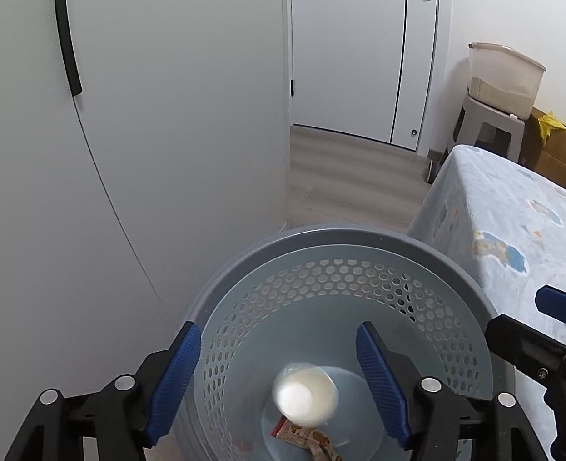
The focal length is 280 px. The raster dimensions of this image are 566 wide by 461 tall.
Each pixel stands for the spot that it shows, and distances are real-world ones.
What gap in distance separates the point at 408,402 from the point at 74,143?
34.6cm

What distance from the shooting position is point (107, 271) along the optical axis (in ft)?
1.060

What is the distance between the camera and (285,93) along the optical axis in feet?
2.093

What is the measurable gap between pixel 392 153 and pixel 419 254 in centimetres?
139.2

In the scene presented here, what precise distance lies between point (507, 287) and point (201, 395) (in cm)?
30.7

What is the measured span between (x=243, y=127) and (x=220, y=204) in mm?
159

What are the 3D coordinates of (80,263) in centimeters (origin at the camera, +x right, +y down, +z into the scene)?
(-25.0, 3.3, 27.8)

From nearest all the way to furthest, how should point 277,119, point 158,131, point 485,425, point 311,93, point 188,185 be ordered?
point 485,425
point 158,131
point 188,185
point 277,119
point 311,93

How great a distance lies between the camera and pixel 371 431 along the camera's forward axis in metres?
0.299

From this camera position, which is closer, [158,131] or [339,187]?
[158,131]

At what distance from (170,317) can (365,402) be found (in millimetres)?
373

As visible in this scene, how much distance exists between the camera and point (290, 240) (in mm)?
256

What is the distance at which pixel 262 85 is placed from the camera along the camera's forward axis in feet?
1.760

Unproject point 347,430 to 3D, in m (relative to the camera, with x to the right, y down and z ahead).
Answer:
(0.092, 0.273, 0.307)

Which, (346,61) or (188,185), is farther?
(346,61)

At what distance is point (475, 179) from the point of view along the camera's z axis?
38.0 centimetres

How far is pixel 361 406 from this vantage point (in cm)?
32.5

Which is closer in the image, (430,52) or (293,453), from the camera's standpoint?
(293,453)

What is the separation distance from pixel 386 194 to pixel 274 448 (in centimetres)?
107.6

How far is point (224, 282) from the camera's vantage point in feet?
0.725

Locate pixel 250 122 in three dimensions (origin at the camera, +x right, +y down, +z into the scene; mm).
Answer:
(-64, -224, 546)

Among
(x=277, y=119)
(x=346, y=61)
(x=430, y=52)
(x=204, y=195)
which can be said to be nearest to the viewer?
(x=204, y=195)

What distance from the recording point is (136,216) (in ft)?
1.161
